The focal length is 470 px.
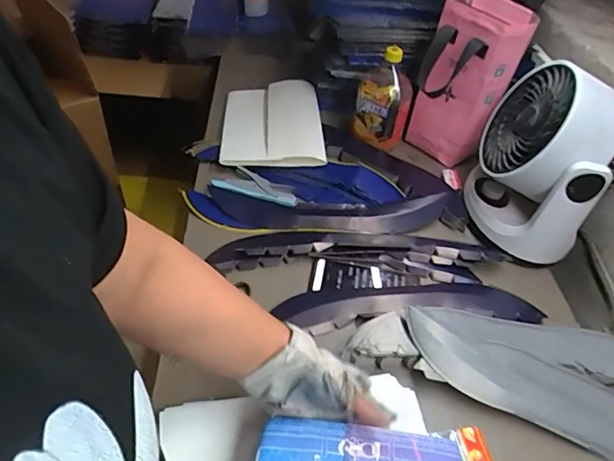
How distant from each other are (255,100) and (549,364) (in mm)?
760

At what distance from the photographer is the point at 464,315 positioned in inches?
25.97

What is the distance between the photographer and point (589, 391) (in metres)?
0.612

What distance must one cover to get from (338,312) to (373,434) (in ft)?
0.676

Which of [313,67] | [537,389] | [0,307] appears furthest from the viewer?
[313,67]

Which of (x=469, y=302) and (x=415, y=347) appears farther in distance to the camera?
(x=469, y=302)

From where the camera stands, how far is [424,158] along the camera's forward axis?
0.982 metres

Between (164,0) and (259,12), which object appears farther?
(164,0)

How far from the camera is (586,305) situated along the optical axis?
33.92 inches

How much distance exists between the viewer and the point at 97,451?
0.576 feet

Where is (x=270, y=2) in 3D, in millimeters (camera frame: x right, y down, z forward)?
(-104, -653, 1350)

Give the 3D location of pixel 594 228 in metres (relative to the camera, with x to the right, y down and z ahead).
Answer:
(0.503, -0.004, 0.823)

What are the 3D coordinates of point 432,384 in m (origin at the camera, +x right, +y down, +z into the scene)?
(0.159, 0.196, 0.599)

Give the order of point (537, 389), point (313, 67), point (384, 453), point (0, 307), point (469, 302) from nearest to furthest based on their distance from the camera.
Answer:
1. point (0, 307)
2. point (384, 453)
3. point (537, 389)
4. point (469, 302)
5. point (313, 67)

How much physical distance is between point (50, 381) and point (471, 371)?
21.21 inches

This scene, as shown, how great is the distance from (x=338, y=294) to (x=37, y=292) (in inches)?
21.63

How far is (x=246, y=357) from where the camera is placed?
0.450 meters

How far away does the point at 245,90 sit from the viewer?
106.3 cm

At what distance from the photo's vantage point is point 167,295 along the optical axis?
1.273 ft

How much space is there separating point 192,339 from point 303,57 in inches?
34.95

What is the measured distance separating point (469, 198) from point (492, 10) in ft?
1.120

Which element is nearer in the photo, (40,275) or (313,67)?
(40,275)

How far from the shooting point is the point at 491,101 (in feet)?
2.889
